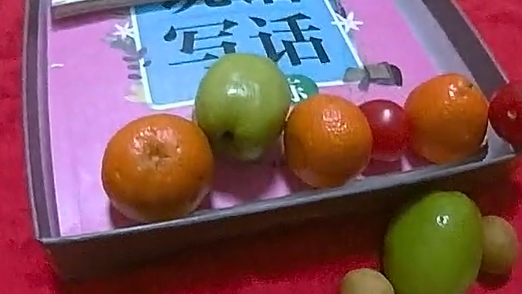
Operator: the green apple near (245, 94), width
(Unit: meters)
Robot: 0.036 meters.
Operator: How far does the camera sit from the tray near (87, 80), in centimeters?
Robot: 20.6 centimeters.
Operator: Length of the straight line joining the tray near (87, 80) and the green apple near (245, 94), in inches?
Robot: 3.5 inches.
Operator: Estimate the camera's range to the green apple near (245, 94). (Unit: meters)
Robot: 0.177 meters.
